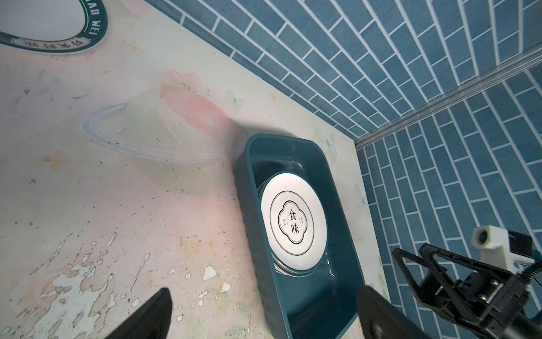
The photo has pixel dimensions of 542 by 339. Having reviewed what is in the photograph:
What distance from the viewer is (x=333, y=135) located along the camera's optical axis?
706mm

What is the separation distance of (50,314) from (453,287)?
1.429ft

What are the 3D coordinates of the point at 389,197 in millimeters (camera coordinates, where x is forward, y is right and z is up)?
(742, 491, -45)

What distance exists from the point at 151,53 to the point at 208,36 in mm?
169

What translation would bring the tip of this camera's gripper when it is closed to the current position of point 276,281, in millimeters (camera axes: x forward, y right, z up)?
(180, 19, -78)

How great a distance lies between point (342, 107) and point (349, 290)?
549 mm

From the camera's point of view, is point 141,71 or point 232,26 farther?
point 232,26

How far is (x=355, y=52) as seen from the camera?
49.7 cm

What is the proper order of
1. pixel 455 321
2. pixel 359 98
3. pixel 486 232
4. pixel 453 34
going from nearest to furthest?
pixel 455 321
pixel 486 232
pixel 453 34
pixel 359 98

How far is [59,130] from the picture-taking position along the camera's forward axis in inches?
9.11

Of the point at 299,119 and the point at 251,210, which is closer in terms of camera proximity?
the point at 251,210

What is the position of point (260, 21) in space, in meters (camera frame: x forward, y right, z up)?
(0.422, -0.007, 0.342)

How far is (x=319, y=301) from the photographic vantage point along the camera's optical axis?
41.1 centimetres

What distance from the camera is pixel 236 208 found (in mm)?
355

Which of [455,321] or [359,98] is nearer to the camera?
[455,321]

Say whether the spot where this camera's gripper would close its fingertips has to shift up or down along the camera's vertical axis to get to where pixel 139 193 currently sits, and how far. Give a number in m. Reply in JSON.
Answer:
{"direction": "up", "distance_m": 0.041}

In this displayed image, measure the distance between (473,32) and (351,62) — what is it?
0.910 feet

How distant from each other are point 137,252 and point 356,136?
872 millimetres

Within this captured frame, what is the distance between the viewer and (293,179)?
1.282ft

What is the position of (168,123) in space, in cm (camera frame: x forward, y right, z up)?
(32.0, -16.1, 9.7)

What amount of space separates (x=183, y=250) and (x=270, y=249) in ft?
0.418

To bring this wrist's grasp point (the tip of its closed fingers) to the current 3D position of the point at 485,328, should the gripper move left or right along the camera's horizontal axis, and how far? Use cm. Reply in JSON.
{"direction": "right", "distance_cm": 22.9}

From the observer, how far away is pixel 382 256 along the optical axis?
72.2 cm

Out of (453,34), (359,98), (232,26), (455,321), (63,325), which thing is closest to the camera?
(63,325)

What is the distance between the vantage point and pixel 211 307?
28.0 cm

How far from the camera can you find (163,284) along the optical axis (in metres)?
0.252

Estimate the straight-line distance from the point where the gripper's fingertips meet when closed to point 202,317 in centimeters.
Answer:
23.1
